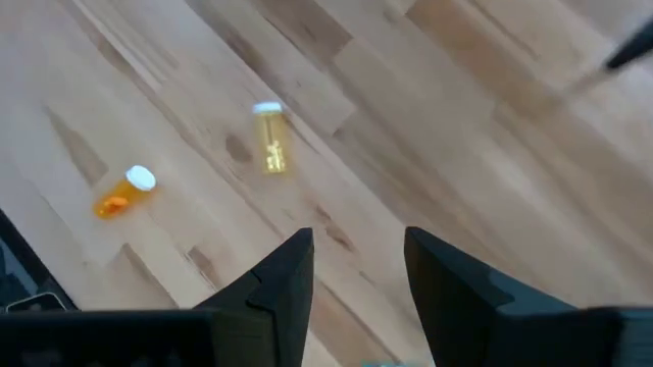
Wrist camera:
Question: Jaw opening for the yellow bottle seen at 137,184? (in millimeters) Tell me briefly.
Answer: A gripper closing on the yellow bottle seen at 137,184 needs an opening of about 25mm.

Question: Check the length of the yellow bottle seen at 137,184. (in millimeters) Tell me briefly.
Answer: From one end to the other, the yellow bottle seen at 137,184 is roughly 67mm.

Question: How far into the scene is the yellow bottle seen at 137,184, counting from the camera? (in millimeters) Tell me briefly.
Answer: Relative to the camera, the yellow bottle seen at 137,184 sits at a depth of 316mm.

